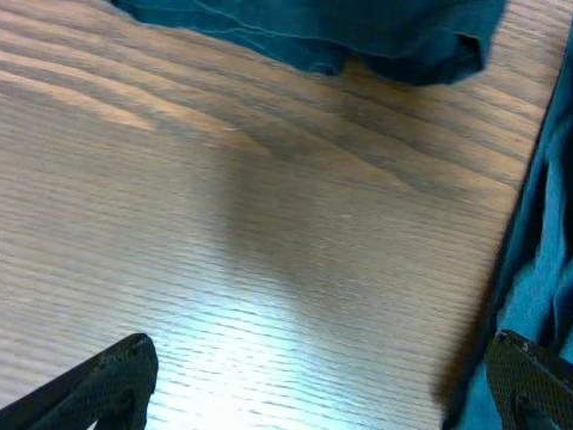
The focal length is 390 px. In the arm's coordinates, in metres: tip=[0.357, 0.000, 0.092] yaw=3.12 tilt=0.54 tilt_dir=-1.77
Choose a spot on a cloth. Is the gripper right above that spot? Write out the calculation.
Cloth: pixel (419, 40)
Where the gripper would land: (298, 297)
Offset right in the picture ≈ 0.050 m
Offset up in the picture ≈ 0.117 m
Picture right, in the arm's axes = (cos(yaw), sin(yaw)) = (cos(3.12), sin(3.12)) = (-1.000, 0.022)
Picture up, in the arm's axes = (-sin(yaw), cos(yaw)) = (-0.022, -1.000)
Move = offset right × picture right + offset up × picture up = 0.050 × (-1.000, 0.022) + 0.117 × (-0.022, -1.000) = (-0.053, -0.116) m
Goal = tip + move = (0.357, 0.000) + (-0.053, -0.116) = (0.304, -0.116) m
Distance to move = √((-0.053)² + (-0.116)²) = 0.128 m
Lined up (within 0.02 m)? 0.128 ≥ 0.02, so no
